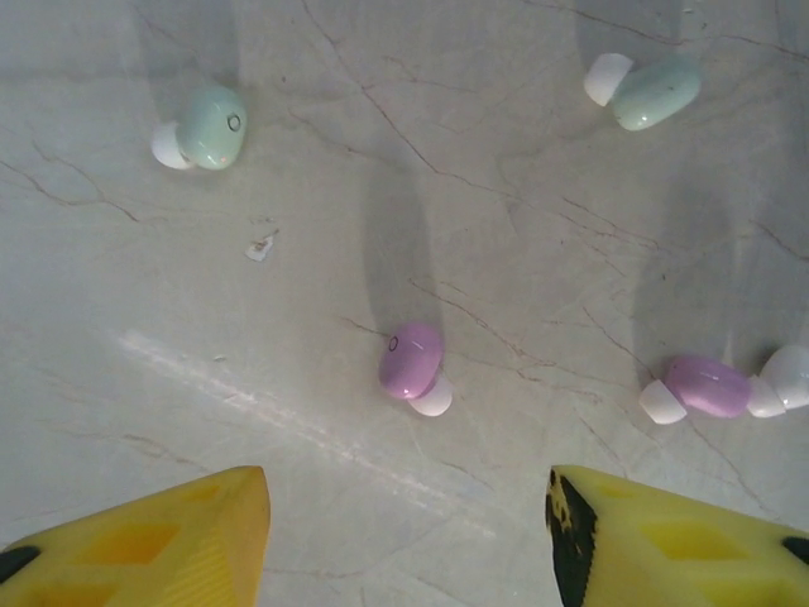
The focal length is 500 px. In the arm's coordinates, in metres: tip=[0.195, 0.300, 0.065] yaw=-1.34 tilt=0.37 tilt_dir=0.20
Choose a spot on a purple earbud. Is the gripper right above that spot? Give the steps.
Purple earbud: at (411, 361)
Going straight down, the gripper lands at: (403, 407)
Gap right in the picture: about 0.002 m
Gap up in the picture: about 0.016 m
Picture right, in the arm's axes = (cos(yaw), sin(yaw)) = (cos(-1.34), sin(-1.34)) = (0.229, -0.973)
Picture up, in the arm's axes = (-sin(yaw), cos(yaw)) = (0.973, 0.229)
Move = gap right * picture right + gap up * picture up = 0.002 * (0.229, -0.973) + 0.016 * (0.973, 0.229) = (0.016, 0.002) m
New position = tip + move = (0.195, 0.300) + (0.016, 0.002) = (0.211, 0.302) m
Length of the move = sqrt(0.016^2 + 0.002^2) = 0.016 m
Lined up (within 0.02 m)? 0.016 < 0.02, so yes
